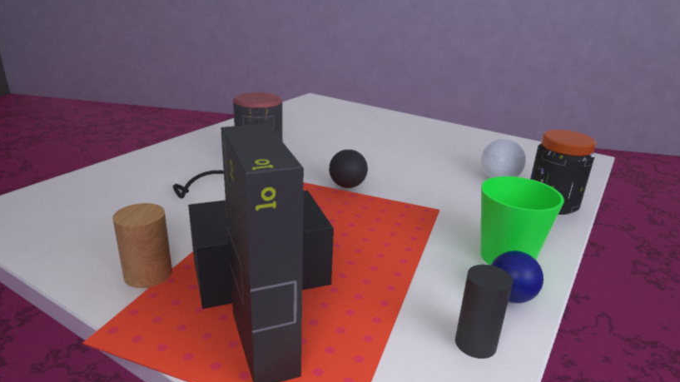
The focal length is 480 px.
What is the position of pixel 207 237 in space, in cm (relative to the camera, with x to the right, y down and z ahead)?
(-12.2, 4.3, 44.5)

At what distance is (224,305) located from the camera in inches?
18.33

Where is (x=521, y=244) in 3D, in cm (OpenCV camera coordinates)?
(19.3, 5.7, 51.7)

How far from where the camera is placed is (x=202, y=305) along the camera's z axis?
0.457 m

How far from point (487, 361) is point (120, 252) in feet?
1.170

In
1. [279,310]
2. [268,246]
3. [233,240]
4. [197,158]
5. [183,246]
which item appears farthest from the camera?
[197,158]

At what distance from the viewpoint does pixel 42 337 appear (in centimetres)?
141.0

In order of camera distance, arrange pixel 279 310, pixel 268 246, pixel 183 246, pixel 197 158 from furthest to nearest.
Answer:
pixel 197 158 → pixel 183 246 → pixel 279 310 → pixel 268 246

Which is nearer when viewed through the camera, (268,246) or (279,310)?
(268,246)

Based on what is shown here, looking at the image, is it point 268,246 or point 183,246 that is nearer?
point 268,246

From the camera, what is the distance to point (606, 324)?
1.573 m

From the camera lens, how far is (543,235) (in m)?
0.516

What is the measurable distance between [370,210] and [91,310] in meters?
0.348

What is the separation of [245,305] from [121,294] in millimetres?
178

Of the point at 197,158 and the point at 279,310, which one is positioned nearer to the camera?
the point at 279,310

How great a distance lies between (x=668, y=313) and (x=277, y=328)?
5.728 ft

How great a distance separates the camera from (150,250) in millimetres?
470

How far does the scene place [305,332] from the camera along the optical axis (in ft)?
1.436

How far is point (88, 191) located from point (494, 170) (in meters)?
0.586

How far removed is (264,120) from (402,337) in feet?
1.307

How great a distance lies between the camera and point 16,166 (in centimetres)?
246.1

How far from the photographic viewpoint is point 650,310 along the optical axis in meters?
1.648

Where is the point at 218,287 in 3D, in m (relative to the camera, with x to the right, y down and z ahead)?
(-0.114, 0.091, 0.455)
